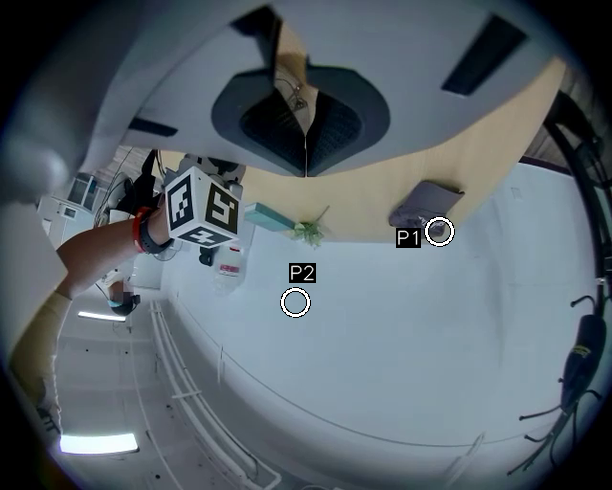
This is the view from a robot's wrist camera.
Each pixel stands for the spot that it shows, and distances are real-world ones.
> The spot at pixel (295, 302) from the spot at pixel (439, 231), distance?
Around 111.2cm.
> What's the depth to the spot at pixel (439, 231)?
Depth: 34.5cm.
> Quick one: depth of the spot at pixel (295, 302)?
Looks like 119.0cm.
